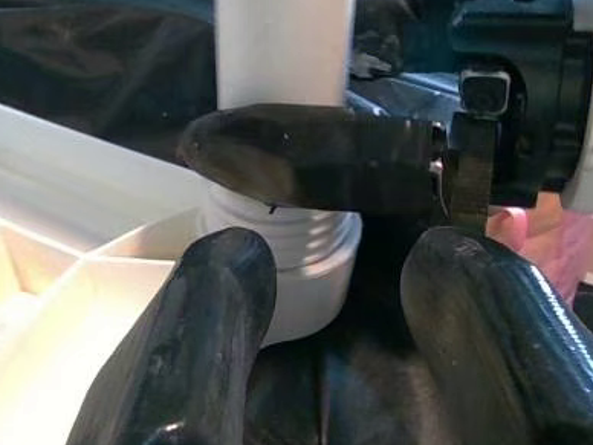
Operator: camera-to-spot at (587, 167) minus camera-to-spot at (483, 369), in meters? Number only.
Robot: 0.073
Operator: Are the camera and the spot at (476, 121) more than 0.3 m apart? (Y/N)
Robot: N
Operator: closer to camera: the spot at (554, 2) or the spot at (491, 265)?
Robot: spot at (491, 265)
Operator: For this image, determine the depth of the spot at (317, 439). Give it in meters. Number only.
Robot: 0.172
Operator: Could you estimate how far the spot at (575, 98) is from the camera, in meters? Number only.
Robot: 0.138
